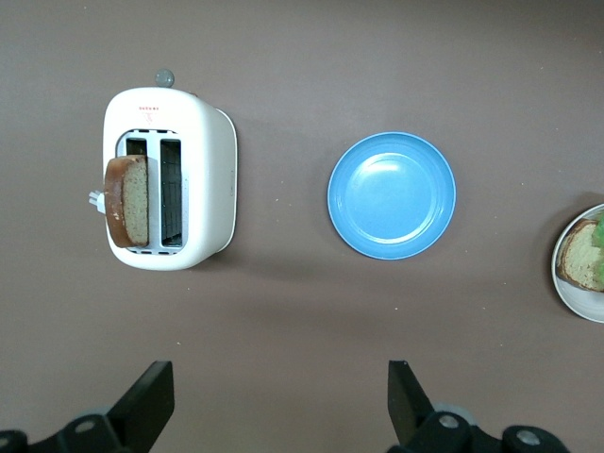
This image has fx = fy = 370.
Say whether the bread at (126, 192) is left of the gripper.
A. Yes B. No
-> A
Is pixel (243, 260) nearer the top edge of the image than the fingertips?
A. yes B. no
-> A
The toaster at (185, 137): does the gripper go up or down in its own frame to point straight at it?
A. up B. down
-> A
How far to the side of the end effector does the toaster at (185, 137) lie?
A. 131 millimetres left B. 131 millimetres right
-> A
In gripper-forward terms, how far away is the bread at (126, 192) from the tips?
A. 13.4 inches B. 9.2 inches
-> B
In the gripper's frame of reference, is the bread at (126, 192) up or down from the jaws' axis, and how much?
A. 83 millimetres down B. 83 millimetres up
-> B
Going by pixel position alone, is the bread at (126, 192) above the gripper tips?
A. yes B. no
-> A
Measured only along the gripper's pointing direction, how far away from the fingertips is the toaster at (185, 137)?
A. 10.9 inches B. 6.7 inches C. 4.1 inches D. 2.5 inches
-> A
